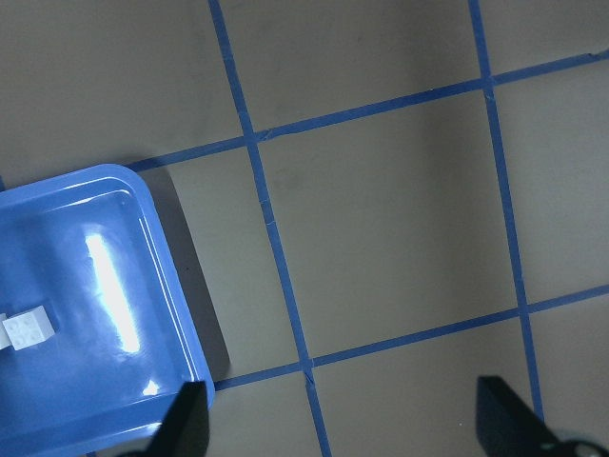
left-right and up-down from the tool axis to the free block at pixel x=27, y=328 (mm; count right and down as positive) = [-282, 68]
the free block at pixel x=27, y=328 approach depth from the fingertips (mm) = 257
